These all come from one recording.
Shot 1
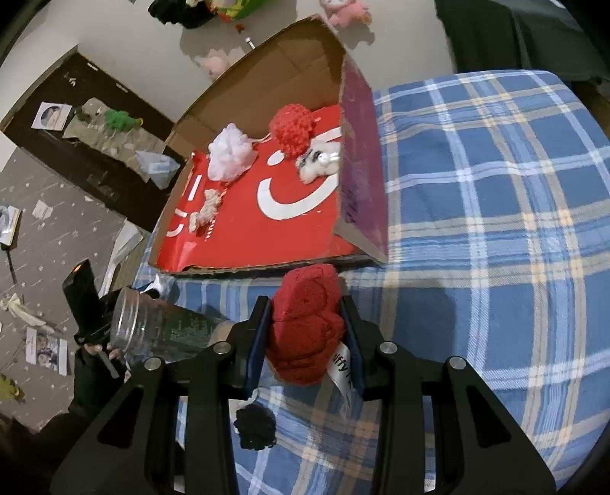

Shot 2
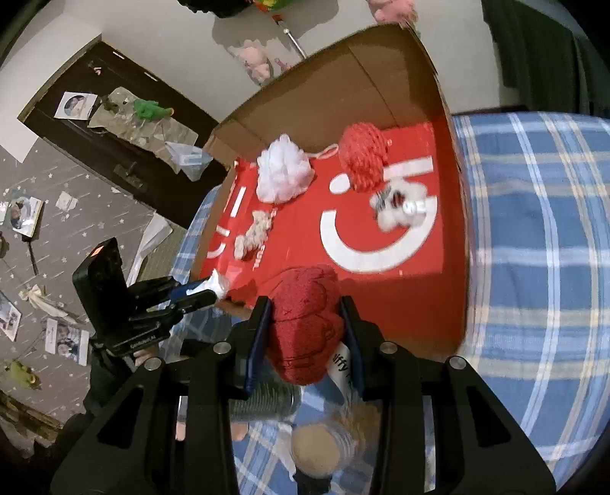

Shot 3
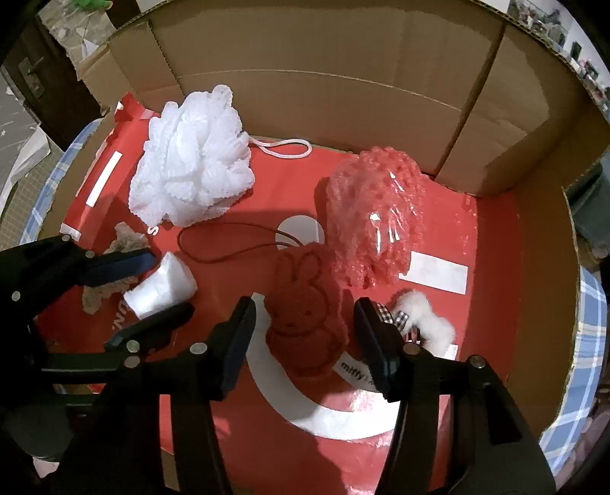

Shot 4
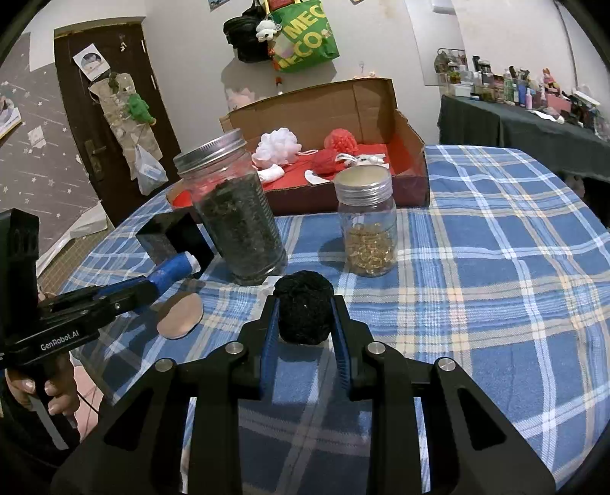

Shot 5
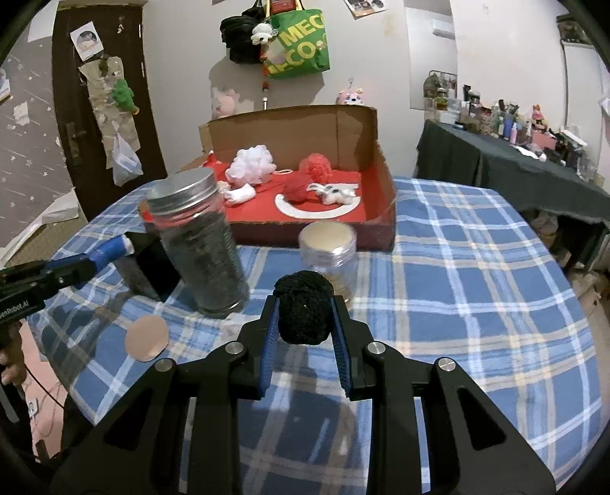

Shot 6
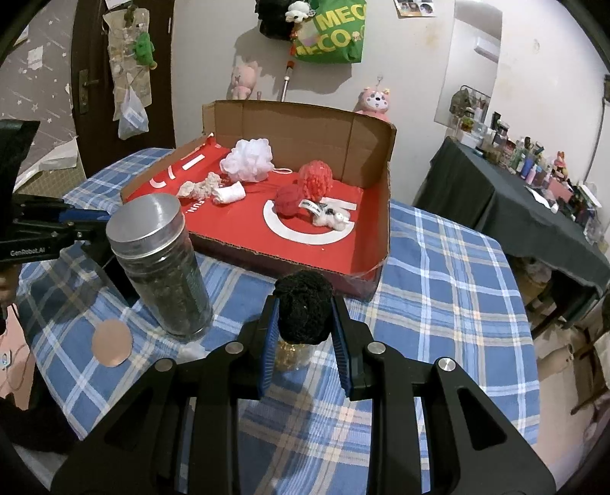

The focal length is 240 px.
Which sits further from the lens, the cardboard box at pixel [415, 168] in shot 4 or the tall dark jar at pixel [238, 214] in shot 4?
I think the cardboard box.

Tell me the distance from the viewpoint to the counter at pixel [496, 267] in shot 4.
It's 14.3 cm away.

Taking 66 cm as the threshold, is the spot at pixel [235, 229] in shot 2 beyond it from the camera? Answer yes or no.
No.

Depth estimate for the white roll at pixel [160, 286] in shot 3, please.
Roughly 12.5 cm.

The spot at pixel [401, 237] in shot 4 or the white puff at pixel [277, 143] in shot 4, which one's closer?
Closer: the spot at pixel [401, 237] in shot 4

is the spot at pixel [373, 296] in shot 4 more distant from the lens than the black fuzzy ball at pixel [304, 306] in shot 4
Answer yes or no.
Yes.

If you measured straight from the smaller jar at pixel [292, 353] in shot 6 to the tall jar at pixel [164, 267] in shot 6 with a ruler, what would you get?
Somewhere around 11.0 cm.

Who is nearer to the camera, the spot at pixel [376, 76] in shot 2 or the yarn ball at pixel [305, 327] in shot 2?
The closer one is the yarn ball at pixel [305, 327] in shot 2.

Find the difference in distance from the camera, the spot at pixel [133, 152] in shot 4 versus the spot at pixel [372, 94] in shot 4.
74.6 cm.

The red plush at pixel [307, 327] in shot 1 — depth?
It's roughly 9.9 cm from the lens.

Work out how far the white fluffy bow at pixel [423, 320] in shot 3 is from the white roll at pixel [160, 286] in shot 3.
That's roughly 15.8 cm.

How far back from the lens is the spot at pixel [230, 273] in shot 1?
27.0 cm.

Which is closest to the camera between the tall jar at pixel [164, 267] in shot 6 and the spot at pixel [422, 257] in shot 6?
The tall jar at pixel [164, 267] in shot 6 is closest.

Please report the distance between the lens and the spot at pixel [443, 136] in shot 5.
It's roughly 84.0 cm from the lens.

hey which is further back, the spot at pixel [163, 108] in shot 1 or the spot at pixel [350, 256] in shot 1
The spot at pixel [163, 108] in shot 1, by depth.

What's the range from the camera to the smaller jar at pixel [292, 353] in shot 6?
Around 16.4 cm.

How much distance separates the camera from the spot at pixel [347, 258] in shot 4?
About 20.5 cm.

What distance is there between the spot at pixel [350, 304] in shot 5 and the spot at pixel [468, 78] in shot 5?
~147.4 cm

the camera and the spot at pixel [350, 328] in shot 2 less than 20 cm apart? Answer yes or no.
Yes.

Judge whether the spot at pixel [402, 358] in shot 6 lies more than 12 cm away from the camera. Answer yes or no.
No.

